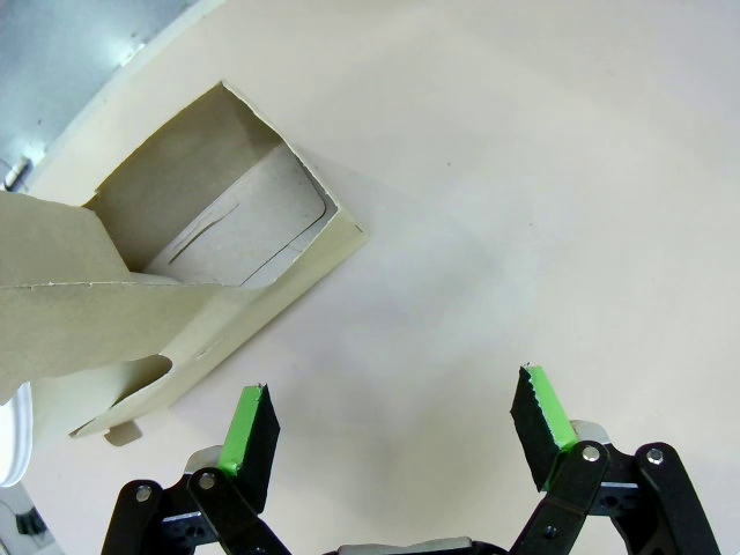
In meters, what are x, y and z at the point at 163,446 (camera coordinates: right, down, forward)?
(-0.146, 0.116, 0.258)

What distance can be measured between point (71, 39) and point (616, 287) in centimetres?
235.4

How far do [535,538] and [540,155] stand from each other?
0.716ft

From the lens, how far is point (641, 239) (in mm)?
218

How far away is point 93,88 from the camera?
136.5 cm

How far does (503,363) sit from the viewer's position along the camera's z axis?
8.98 inches

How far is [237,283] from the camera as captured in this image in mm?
254

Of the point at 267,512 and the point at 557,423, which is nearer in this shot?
the point at 557,423

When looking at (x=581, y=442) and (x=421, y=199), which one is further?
(x=421, y=199)

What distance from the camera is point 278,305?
8.89 inches

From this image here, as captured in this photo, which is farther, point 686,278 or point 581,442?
point 686,278

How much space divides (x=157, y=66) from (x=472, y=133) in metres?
0.250

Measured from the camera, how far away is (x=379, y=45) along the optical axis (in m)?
0.250

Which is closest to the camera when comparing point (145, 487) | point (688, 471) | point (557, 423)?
point (145, 487)

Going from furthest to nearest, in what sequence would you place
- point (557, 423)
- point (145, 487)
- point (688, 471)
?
point (688, 471) > point (557, 423) > point (145, 487)

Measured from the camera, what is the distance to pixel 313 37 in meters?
0.257

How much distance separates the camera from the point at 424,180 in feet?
0.790

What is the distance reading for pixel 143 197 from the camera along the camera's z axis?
0.200 m

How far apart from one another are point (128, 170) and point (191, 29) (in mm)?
183

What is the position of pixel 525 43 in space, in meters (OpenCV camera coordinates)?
(0.104, -0.160, 0.235)

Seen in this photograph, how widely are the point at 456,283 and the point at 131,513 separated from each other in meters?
0.198

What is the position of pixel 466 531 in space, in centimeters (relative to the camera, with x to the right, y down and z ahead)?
(6.0, 15.4, 22.5)

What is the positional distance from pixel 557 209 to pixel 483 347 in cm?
9.2
